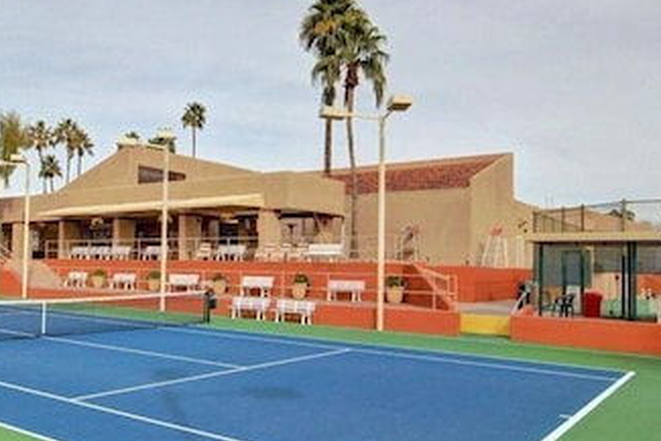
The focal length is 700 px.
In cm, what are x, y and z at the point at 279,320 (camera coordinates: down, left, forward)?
(326, 172, 2283)

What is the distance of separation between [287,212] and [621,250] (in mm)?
18802

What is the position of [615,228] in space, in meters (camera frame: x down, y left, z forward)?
(0.23, -7.34, 19.97)

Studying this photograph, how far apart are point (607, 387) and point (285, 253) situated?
17.3 meters

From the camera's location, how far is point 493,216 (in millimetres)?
40141

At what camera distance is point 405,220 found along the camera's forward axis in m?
39.6

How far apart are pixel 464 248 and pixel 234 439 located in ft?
102

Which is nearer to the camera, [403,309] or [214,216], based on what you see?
[403,309]

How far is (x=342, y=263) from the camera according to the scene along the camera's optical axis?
26.1 metres

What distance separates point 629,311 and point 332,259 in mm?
10828

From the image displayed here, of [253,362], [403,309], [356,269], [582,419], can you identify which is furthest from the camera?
[356,269]

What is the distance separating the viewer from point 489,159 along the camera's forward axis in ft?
140

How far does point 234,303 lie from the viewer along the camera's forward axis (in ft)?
78.5

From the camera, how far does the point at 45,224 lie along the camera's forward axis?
150 feet

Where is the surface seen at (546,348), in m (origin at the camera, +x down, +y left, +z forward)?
(3.12, -5.09, 18.00)

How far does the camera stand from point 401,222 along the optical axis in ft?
131

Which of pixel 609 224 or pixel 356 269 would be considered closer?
pixel 609 224

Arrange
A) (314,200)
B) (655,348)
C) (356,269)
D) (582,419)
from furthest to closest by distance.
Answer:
1. (314,200)
2. (356,269)
3. (655,348)
4. (582,419)

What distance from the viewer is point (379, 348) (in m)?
16.9

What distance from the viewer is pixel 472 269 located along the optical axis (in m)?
27.6

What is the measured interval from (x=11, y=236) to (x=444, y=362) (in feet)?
129

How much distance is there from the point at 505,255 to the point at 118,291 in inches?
703

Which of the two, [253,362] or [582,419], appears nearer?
[582,419]
